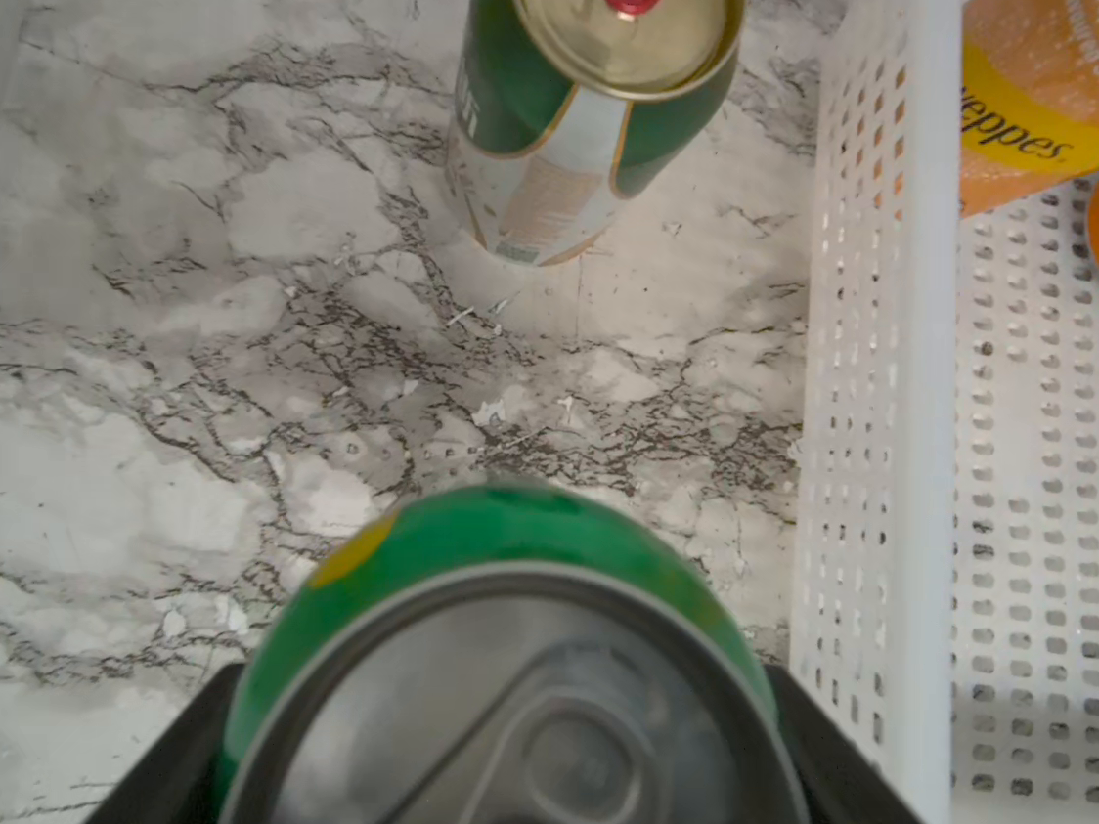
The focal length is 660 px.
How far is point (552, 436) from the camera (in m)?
0.237
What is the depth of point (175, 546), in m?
0.213
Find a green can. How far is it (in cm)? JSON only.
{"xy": [607, 4], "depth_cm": 14.0}
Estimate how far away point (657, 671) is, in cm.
6.4
